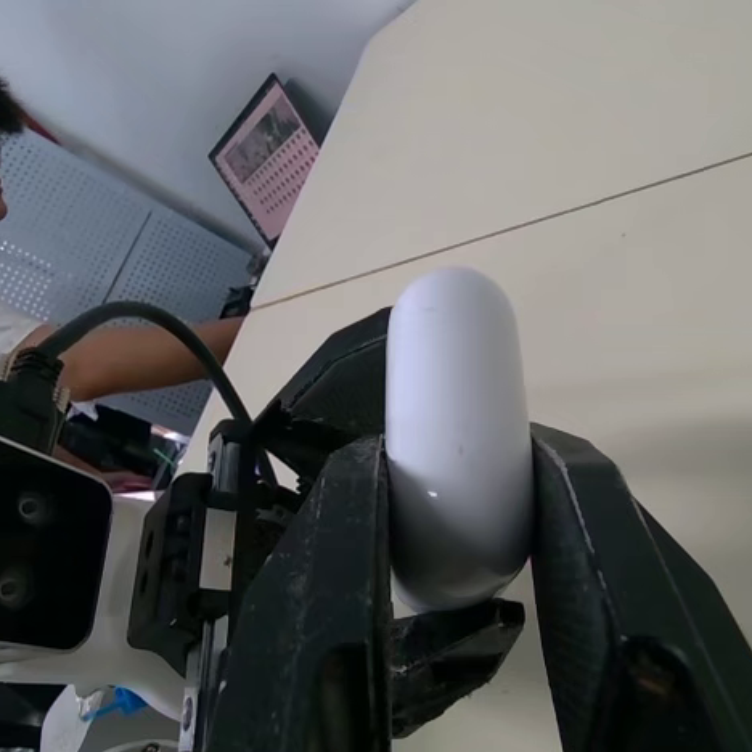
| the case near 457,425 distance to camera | 3 inches. |
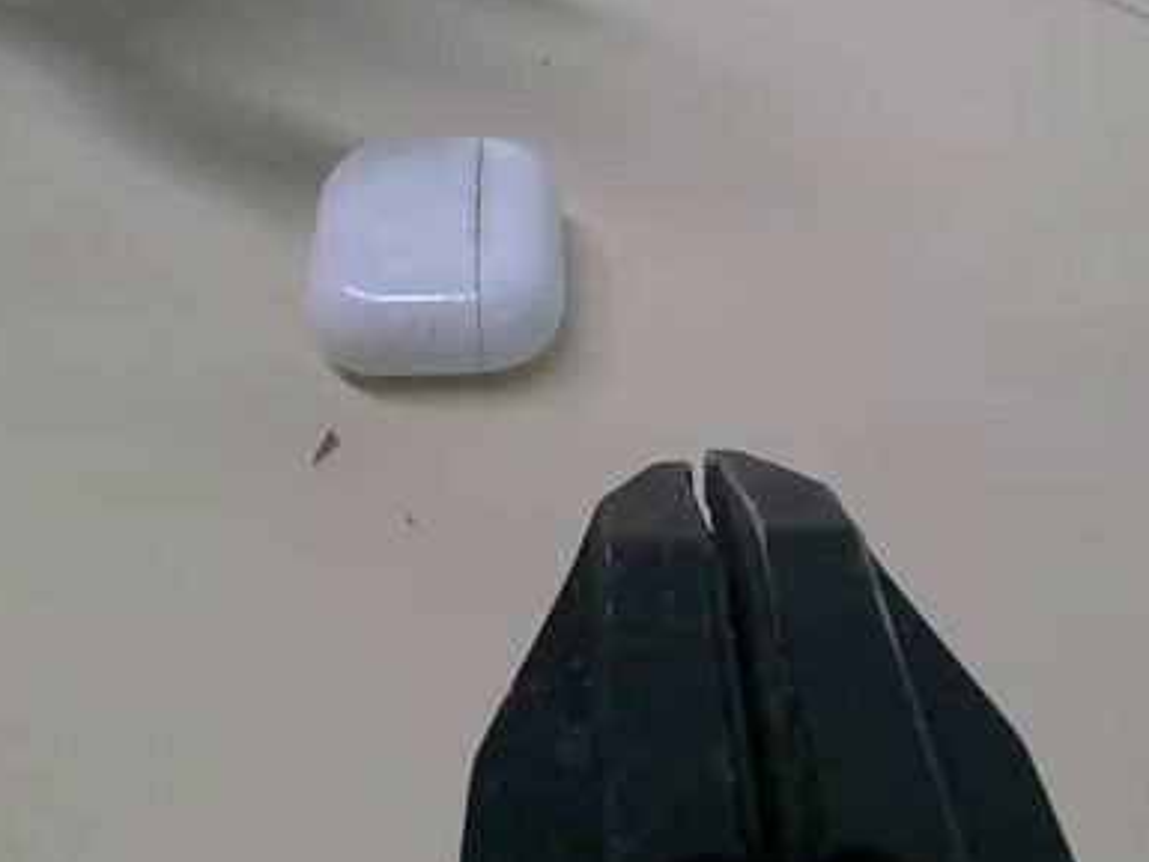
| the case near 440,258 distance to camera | 7 inches. |
